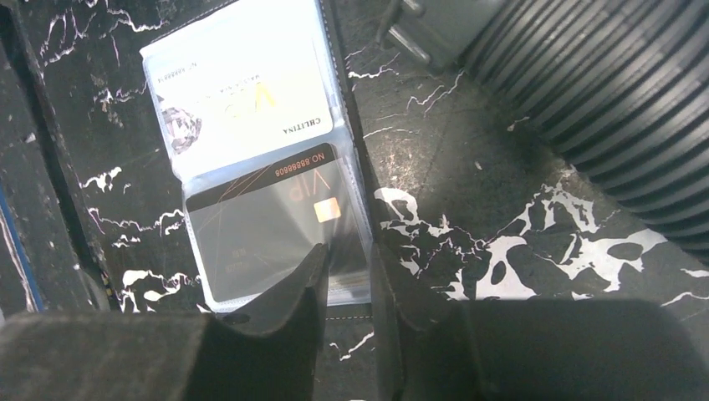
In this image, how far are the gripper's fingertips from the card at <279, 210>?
Approx. 0.037 m

